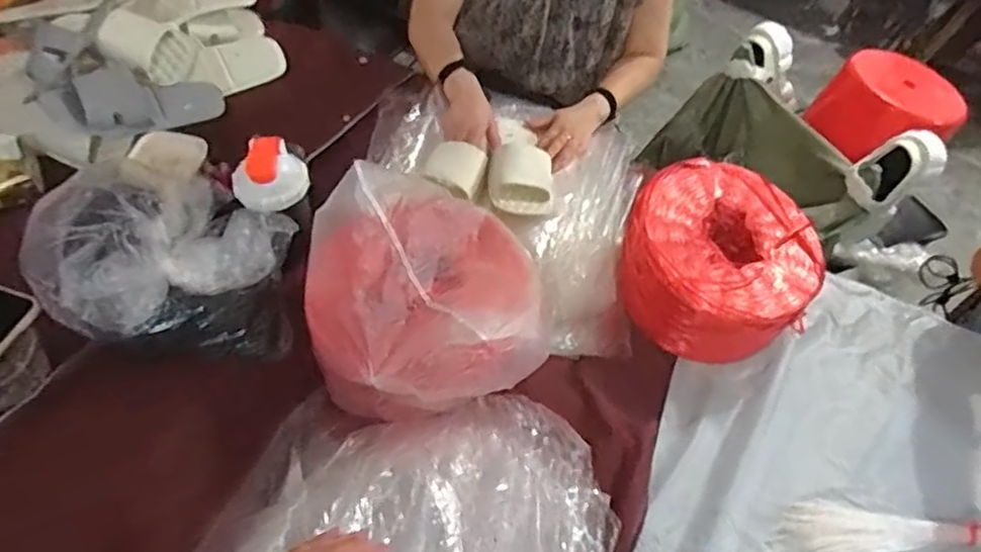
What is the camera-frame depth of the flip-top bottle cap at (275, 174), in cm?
83.9
